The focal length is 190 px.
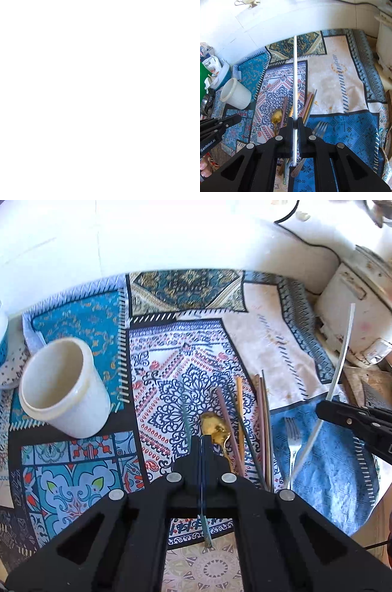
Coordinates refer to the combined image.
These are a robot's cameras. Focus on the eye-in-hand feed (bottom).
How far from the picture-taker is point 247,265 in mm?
318

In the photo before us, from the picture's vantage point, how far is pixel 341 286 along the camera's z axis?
26.3cm

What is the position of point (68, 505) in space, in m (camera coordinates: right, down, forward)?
(-0.161, 0.137, 0.160)

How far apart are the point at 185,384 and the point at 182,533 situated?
0.20 meters

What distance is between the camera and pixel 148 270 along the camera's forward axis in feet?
0.94

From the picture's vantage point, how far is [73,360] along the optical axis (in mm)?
163

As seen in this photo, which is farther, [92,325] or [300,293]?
[300,293]

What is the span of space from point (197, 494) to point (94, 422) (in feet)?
0.54

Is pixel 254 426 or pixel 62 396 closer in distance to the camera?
pixel 62 396

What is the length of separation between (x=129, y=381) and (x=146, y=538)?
0.736 feet

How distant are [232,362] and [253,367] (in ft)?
0.12

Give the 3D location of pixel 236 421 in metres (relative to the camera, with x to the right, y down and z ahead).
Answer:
(0.054, 0.034, 0.241)

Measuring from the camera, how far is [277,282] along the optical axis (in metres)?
0.35

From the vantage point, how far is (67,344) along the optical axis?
155mm

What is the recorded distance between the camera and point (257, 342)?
0.32 meters

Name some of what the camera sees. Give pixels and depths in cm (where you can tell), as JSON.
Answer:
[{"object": "fork", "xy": [292, 438], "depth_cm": 23.1}, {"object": "thin blue-green chopstick", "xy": [185, 414], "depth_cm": 23.9}, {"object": "white chopstick", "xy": [342, 357]}, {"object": "gold spoon", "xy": [213, 426], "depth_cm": 23.4}, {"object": "patterned cloth", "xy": [171, 357], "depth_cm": 27.5}, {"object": "white cup", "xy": [64, 387], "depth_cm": 17.9}]

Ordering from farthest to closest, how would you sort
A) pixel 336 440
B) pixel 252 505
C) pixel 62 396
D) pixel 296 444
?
pixel 336 440
pixel 296 444
pixel 62 396
pixel 252 505

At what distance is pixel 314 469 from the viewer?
0.741 ft
